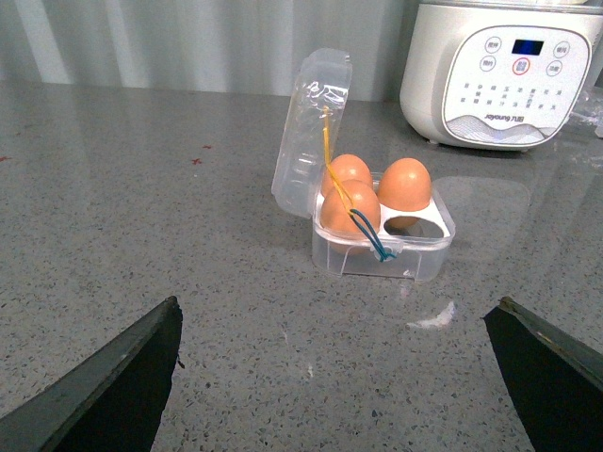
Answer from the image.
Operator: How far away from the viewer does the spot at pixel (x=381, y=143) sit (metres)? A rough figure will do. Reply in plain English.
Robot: The spot at pixel (x=381, y=143) has a depth from the camera of 0.52 m.
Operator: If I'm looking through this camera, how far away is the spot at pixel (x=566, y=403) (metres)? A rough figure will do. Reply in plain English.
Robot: The camera is separated from the spot at pixel (x=566, y=403) by 0.08 m.
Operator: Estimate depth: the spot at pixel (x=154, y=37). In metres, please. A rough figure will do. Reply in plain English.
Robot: In camera coordinates, the spot at pixel (x=154, y=37) has a depth of 0.69 m.
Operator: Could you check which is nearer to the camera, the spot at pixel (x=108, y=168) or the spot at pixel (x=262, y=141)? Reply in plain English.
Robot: Between the spot at pixel (x=108, y=168) and the spot at pixel (x=262, y=141), the one more in the foreground is the spot at pixel (x=108, y=168).
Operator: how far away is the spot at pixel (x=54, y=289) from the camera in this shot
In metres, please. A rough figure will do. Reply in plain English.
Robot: Judging by eye, the spot at pixel (x=54, y=289) is 0.24 m from the camera.
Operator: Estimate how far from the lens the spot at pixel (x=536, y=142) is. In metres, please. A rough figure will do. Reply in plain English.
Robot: The picture puts the spot at pixel (x=536, y=142) at a depth of 0.46 m.
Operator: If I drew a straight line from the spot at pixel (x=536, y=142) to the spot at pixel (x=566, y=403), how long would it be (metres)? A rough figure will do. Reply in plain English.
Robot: The straight-line distance between the spot at pixel (x=536, y=142) and the spot at pixel (x=566, y=403) is 0.48 m.
